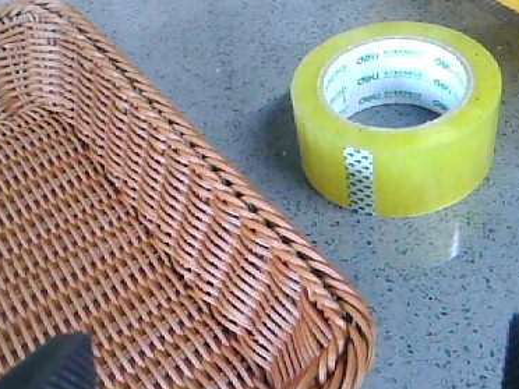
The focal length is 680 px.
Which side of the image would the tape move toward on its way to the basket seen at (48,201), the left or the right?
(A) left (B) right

(A) left

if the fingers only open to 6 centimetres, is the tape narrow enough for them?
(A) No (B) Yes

(A) No

